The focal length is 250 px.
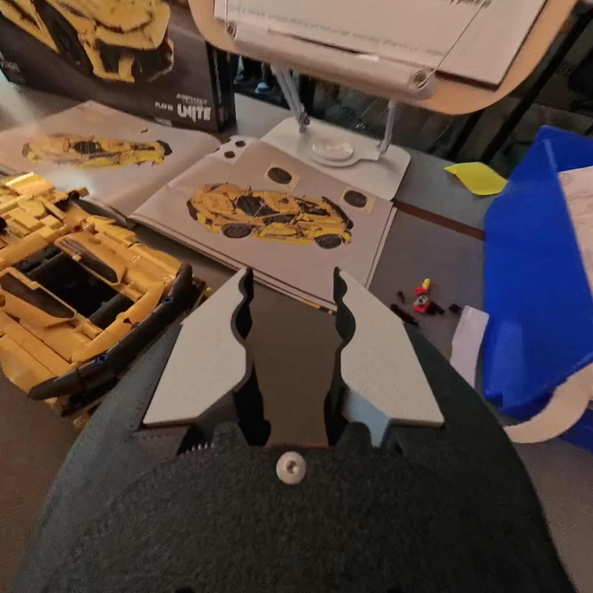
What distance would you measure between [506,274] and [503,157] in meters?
2.39

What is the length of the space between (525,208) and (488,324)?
0.12 m

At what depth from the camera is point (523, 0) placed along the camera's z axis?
0.18 meters

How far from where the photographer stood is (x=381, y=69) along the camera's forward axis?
0.21 metres

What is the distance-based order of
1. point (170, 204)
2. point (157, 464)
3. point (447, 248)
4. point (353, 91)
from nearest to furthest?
1. point (157, 464)
2. point (170, 204)
3. point (447, 248)
4. point (353, 91)

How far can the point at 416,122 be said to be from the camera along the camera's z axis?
7.033ft

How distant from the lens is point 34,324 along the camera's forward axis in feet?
0.51

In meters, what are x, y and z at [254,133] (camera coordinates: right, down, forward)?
(-0.068, -0.268, 0.410)

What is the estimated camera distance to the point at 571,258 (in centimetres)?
15.5

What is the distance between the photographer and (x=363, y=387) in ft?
0.23

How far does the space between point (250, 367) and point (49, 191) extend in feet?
0.95

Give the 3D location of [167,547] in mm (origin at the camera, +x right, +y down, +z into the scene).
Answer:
(-21, 41, 40)

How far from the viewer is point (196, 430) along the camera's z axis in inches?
2.45

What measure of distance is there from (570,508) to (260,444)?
0.698 feet

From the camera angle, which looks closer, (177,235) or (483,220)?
(177,235)

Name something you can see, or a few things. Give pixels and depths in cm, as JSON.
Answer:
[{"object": "blue bin", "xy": [539, 272], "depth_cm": 18.3}]

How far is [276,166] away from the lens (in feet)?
1.07

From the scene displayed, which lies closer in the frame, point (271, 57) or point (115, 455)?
point (115, 455)
